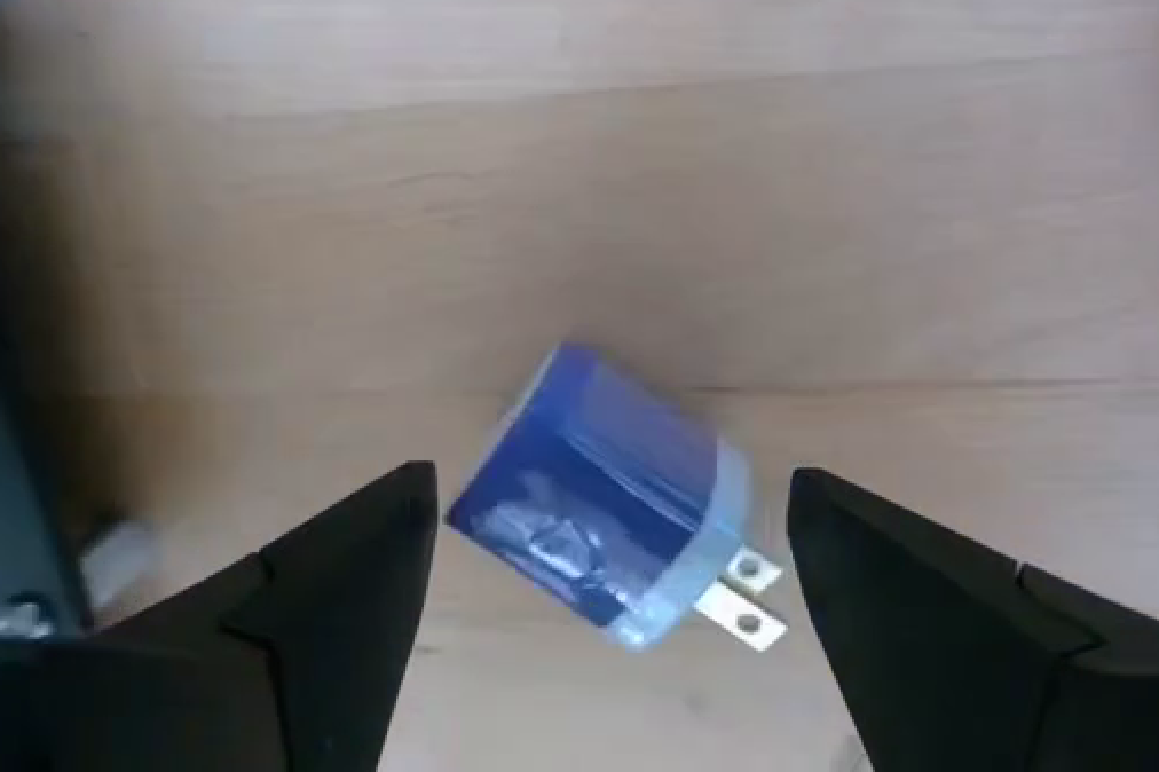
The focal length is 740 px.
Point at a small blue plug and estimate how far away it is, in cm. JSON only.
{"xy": [596, 493], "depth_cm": 9.8}
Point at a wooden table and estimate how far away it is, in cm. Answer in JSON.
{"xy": [718, 200], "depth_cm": 11.3}
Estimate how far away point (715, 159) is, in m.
0.111
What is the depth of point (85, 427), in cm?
14.5
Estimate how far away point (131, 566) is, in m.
0.151
